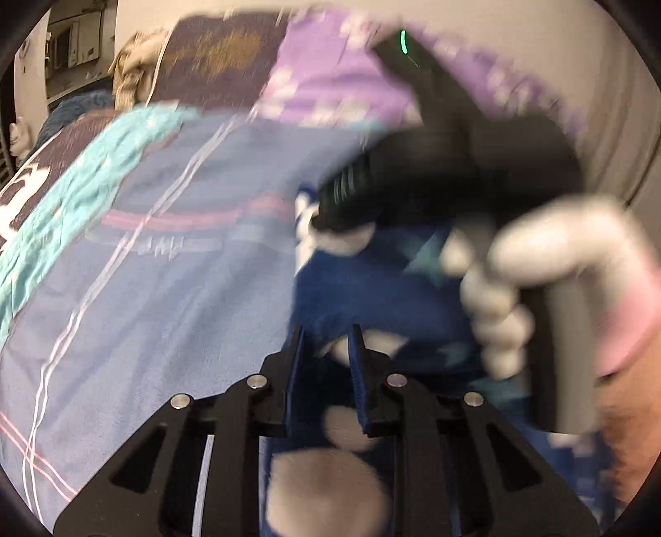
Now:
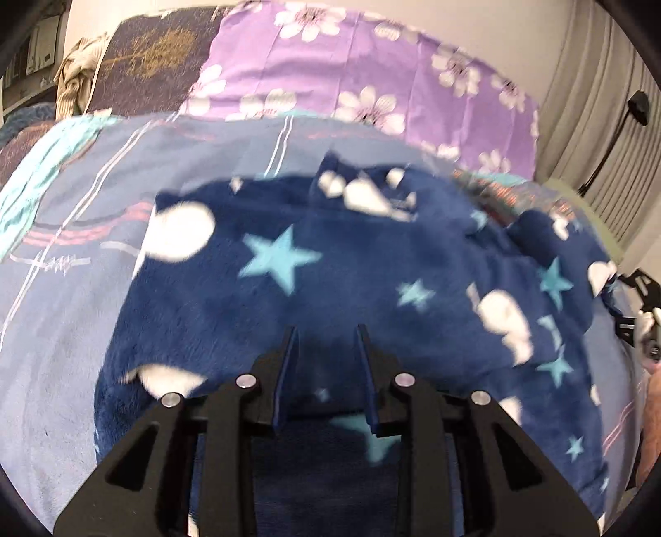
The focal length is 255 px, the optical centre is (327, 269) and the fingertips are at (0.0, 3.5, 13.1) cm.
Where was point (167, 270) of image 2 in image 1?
[339, 262]
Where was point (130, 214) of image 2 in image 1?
[253, 208]
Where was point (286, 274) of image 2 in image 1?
[435, 274]
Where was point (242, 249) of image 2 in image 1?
[402, 249]
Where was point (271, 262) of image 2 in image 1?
[424, 263]
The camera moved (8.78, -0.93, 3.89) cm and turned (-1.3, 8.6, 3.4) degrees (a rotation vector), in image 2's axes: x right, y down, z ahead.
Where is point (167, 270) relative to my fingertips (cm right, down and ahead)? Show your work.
In image 1: (339, 262)
Lens distortion: too large to triangulate
Depth ≈ 14.5 cm
Right of the camera ≈ -10.7 cm
Down from the camera ≈ 0.1 cm
From the fingertips = (right, down, depth) − fingertips = (-10.7, 0.1, 14.5) − (0.0, 3.5, 13.1) = (-10.7, -3.4, 1.4) cm
If I closed now, would that point be between the fingertips? no
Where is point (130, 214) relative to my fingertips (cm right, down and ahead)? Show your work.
In image 1: (253, 208)
Lens distortion: too large to triangulate
Depth ≈ 19.3 cm
Right of the camera ≈ -19.7 cm
Down from the camera ≈ -5.5 cm
From the fingertips = (right, down, depth) − fingertips = (-19.7, -5.5, 19.3) − (0.0, 3.5, 13.1) = (-19.7, -9.0, 6.2) cm
If I closed now, would that point be between the fingertips? no
